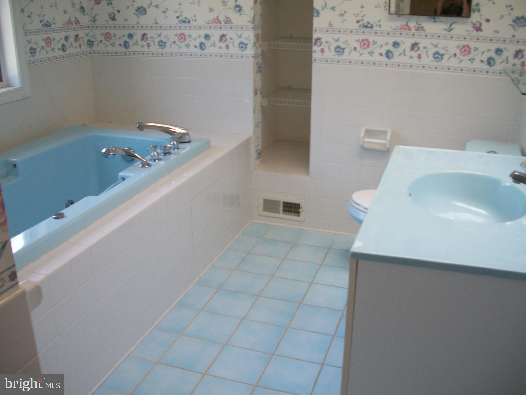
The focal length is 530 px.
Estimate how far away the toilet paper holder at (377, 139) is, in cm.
285.1
